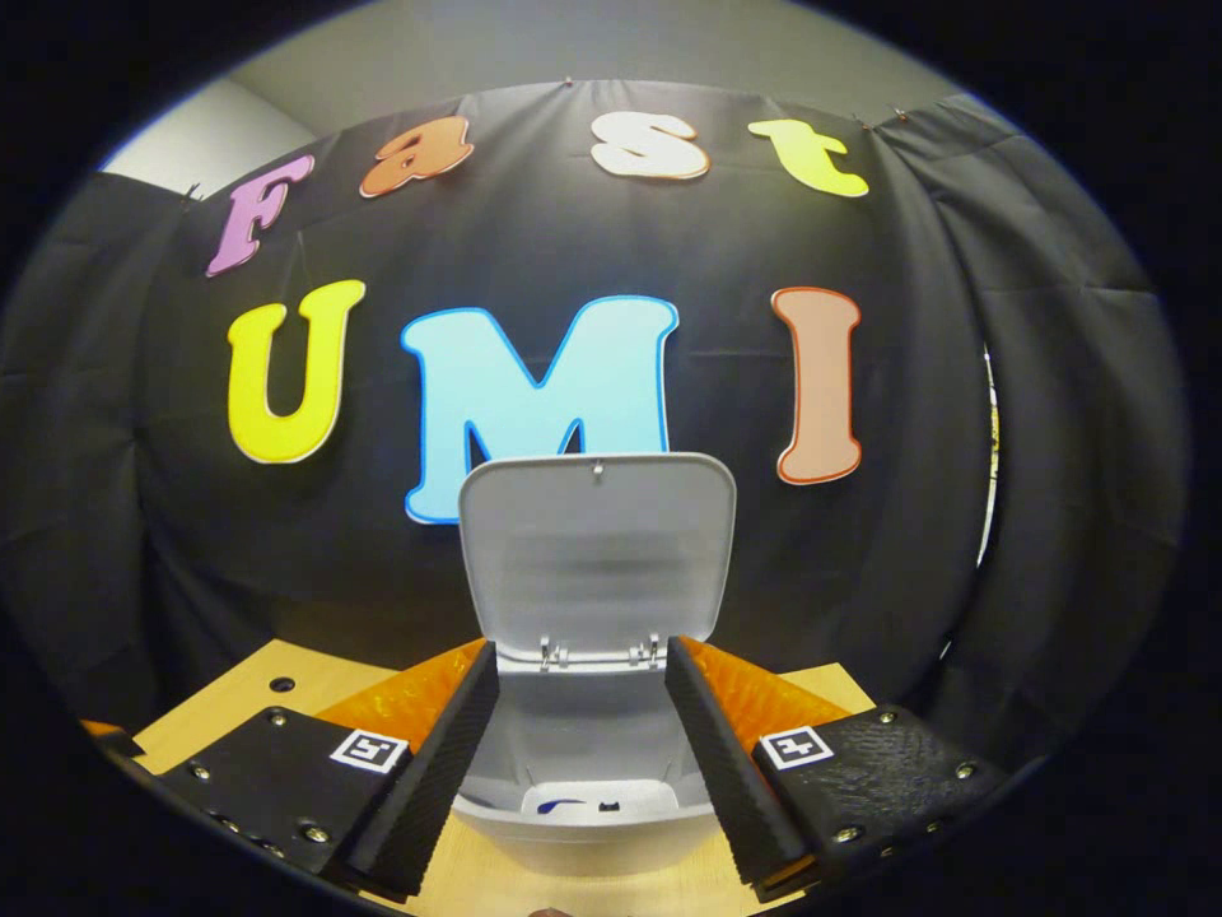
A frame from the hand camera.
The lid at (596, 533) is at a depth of 26.7 centimetres.
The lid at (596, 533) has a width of 19.0 centimetres.
